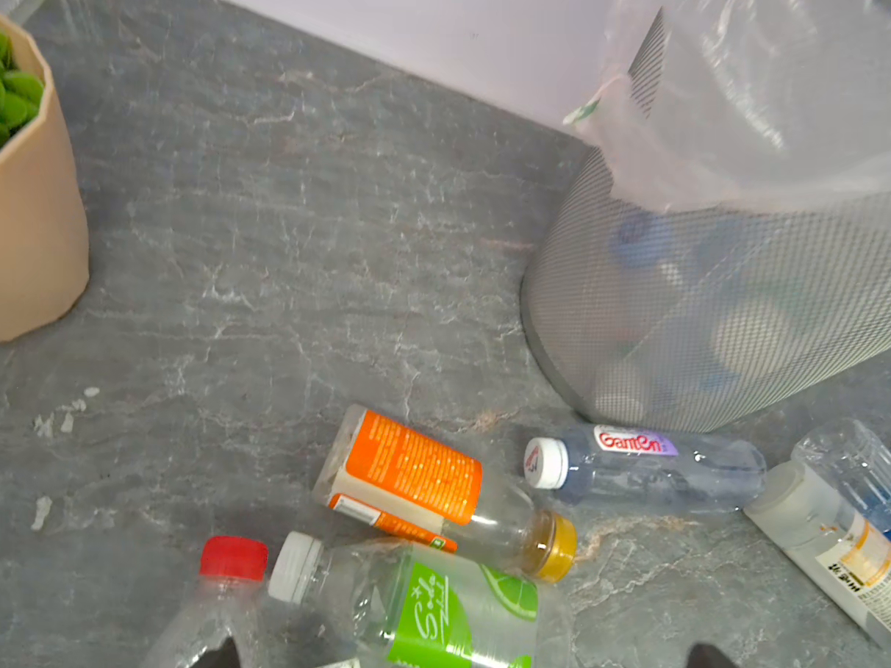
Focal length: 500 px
<question>In image coordinates where x increases rightward, what sign, positive or negative, does the horizontal displacement from the lime-labelled bottle at column 466, row 622 to the white-capped bottle at column 824, row 534 have?</question>
<answer>positive</answer>
<question>For someone standing behind the camera and facing the same way, is the white-capped bottle at column 824, row 534 to their left or right of the lime-labelled bottle at column 466, row 622?</question>
<answer>right</answer>
